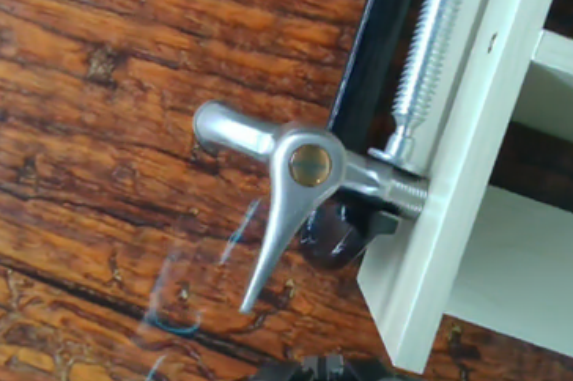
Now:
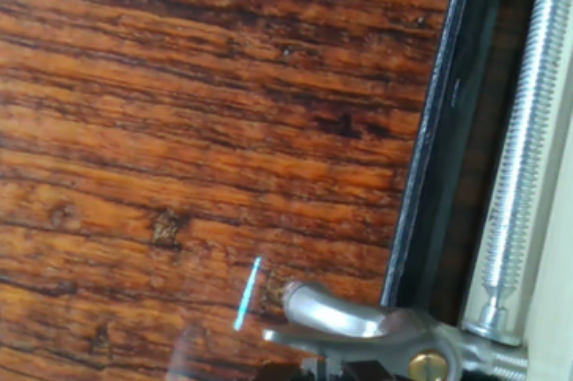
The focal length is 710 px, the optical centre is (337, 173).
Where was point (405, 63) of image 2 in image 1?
out of view
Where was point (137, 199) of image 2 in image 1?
[76, 31]
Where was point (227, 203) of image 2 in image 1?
[167, 45]
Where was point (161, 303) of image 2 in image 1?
[91, 139]
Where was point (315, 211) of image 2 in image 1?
[257, 62]
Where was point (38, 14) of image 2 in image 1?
out of view
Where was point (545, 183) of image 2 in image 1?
[470, 15]
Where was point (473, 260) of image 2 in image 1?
hidden
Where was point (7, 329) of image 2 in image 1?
out of view
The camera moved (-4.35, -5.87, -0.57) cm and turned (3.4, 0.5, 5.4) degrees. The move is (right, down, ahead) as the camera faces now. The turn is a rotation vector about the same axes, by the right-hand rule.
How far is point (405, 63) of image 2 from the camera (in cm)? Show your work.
Same point in image 1: out of view, so can't triangulate
Depth ~ 43.5 cm
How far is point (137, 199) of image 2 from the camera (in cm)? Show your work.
Same point in image 1: (76, 31)
Lens distortion: small
With the camera's turn undone = (76, 31) rotated by (-3.4, -0.5, -5.4) degrees = (61, 99)
Disparity in y = 99 - 199 = -100 px
Pixels from centre = 99 - 173 = -74 px
Depth = (focal length * move down - pixels from centre * move ahead) / disparity = (710 * (-5.87) - (-74) * (-0.57)) / (-100) = (-4167.7 - 42.18) / (-100) = -4209.88 / (-100) = 42.1 cm
